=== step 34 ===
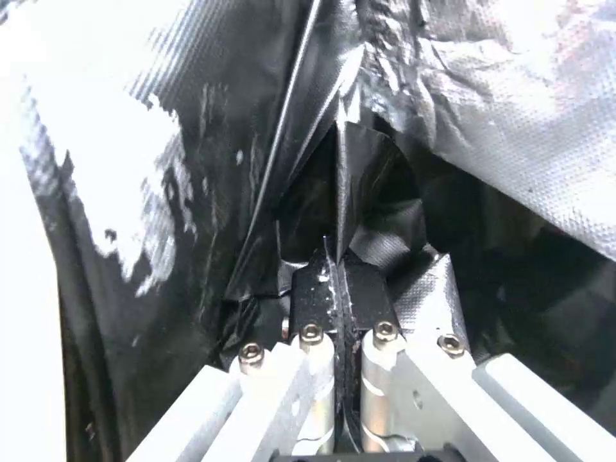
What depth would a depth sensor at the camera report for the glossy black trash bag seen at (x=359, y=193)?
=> 0.095 m
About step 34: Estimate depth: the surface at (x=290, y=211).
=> 0.106 m
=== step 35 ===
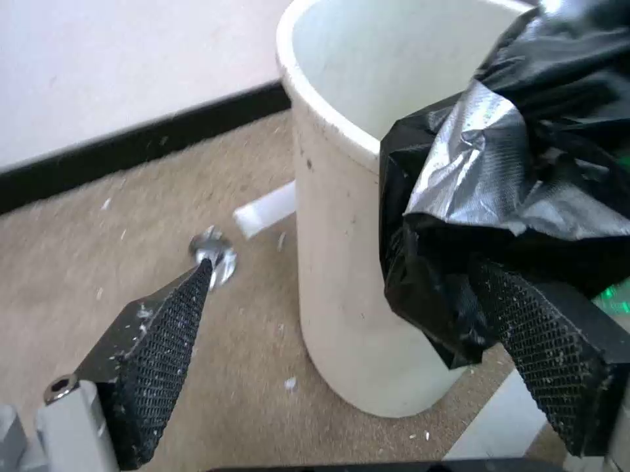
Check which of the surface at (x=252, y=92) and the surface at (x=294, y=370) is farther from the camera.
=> the surface at (x=252, y=92)
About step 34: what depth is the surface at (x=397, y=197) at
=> 0.105 m
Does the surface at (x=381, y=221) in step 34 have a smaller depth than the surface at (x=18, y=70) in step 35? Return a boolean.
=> true
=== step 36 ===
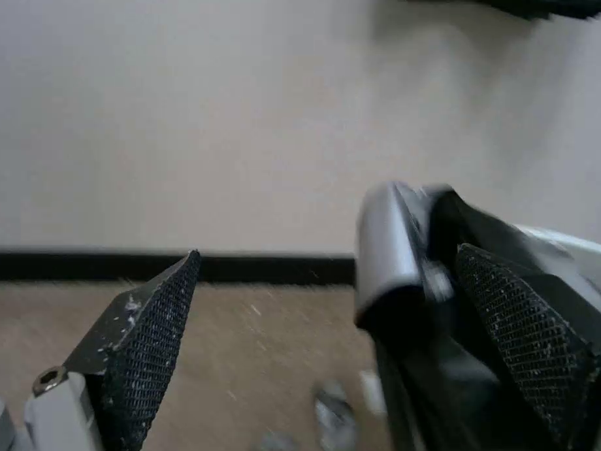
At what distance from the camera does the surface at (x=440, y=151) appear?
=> 0.539 m
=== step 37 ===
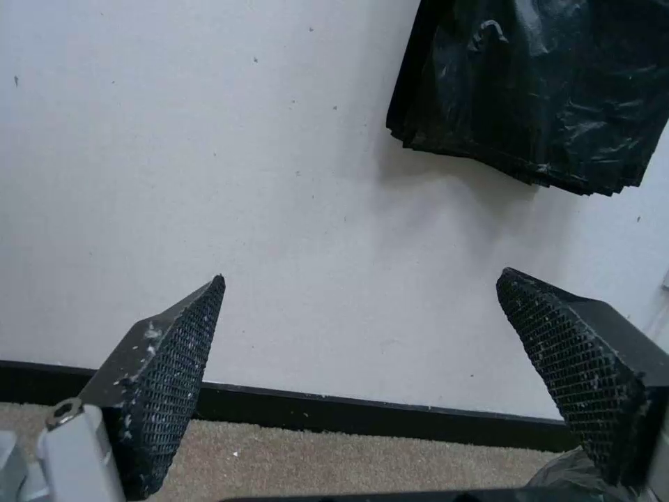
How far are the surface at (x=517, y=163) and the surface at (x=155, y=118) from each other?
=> 0.462 m
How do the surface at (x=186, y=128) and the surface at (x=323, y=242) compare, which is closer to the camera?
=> the surface at (x=186, y=128)
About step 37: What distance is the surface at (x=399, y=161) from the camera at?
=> 0.478 m
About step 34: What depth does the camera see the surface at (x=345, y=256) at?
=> 0.099 m
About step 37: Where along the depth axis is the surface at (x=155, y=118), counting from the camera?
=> 0.421 m
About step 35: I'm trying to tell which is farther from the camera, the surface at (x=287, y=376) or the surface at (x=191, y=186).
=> the surface at (x=191, y=186)
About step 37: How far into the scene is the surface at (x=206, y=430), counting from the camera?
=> 0.541 m
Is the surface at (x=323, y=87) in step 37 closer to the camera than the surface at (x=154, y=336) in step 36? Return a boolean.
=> false
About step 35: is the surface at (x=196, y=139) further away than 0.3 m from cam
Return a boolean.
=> true
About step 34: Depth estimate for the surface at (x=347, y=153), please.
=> 0.090 m
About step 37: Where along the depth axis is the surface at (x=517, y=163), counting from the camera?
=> 0.436 m
